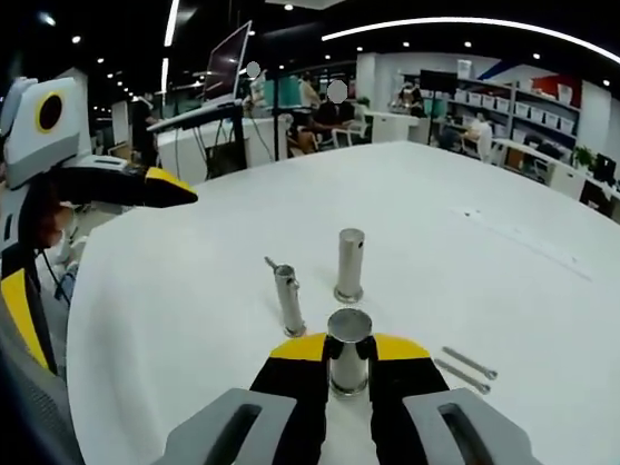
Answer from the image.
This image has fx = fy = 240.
Looking at this photo, what's the depth of point (177, 96) in metres? Answer in JSON.
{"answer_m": 3.85}
What is the depth value of the plain pin at pixel (351, 263) in metres? Answer in JSON.
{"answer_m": 0.18}
Camera distance of point (376, 102) in metres? Answer in JSON.
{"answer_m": 5.20}
I want to know how far point (380, 271) is from the camera. Give it in metres. Answer in JSON.
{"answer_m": 0.23}
I need to know which is nearer the camera, point (399, 323) or point (165, 112). Answer in JSON.
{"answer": "point (399, 323)"}
